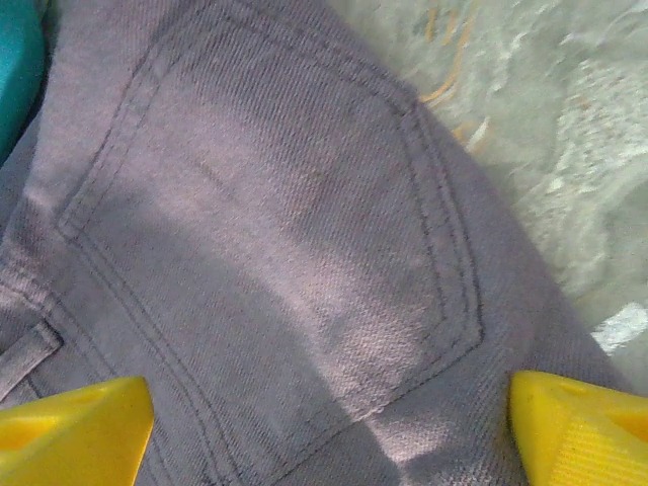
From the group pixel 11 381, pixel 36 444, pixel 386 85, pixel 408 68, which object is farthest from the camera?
pixel 11 381

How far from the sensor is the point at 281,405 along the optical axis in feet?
0.43

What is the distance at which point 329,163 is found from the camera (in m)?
0.11

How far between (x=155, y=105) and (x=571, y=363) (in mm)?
145

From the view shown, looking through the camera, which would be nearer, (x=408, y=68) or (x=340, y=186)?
(x=340, y=186)

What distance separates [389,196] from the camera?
0.11 metres

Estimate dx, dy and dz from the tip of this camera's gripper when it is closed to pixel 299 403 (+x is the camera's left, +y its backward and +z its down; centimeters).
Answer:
(0.9, -3.4, 1.6)

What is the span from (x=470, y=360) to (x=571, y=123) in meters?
0.08

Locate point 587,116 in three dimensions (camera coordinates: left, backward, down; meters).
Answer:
(-0.080, -0.120, -0.039)

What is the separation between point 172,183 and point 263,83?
51 millimetres

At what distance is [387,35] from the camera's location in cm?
13.6

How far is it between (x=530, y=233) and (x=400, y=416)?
7.2cm

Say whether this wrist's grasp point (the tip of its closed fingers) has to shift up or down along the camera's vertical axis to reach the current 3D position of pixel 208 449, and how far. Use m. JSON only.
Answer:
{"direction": "down", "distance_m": 0.038}

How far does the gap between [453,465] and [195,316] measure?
3.74 inches

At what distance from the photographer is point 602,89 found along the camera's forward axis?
118mm

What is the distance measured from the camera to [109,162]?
14.5 cm

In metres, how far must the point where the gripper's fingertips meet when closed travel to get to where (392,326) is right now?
0.03

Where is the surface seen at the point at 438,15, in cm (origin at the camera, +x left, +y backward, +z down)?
(-3.8, -13.1, -7.6)

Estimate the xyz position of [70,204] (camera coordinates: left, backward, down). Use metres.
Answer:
(0.100, -0.154, -0.016)

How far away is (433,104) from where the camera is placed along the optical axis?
0.13 m

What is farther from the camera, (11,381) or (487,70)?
(11,381)

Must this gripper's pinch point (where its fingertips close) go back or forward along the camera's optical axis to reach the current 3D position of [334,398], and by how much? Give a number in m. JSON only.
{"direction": "forward", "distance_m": 0.027}

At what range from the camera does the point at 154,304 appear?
0.15m

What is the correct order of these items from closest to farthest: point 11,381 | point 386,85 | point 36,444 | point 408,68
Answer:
point 36,444
point 386,85
point 408,68
point 11,381

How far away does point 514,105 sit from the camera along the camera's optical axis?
0.13m

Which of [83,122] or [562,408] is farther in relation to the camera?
[83,122]
